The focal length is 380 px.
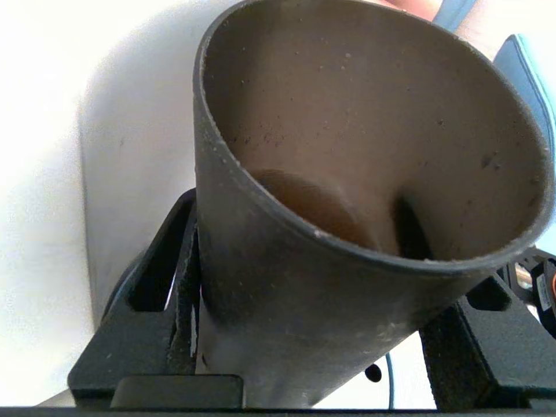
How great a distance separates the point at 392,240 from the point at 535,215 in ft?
0.224

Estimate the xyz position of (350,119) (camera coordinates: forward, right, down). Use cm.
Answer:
(14.9, 2.8, -3.5)

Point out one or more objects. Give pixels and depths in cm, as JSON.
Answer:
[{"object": "cup", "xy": [358, 145], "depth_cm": 15.3}]

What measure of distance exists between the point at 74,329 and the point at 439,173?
0.130 m

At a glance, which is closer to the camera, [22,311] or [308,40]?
[22,311]

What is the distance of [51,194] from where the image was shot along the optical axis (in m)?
0.070

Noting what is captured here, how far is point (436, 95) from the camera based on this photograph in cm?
12.6

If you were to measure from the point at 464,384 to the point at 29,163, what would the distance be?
11.1 cm

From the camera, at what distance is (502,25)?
3.530 ft

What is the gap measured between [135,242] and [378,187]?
9.6 centimetres

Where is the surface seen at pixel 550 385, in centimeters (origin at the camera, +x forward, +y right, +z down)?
(8.6, 6.2, 4.0)

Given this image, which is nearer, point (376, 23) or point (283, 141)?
point (376, 23)

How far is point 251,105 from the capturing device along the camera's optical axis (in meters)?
0.137

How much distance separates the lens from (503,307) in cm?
10.9

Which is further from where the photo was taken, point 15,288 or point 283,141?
point 283,141

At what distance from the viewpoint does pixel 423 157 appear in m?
0.137

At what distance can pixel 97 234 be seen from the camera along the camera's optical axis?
0.303 ft

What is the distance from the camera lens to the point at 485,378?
89 millimetres
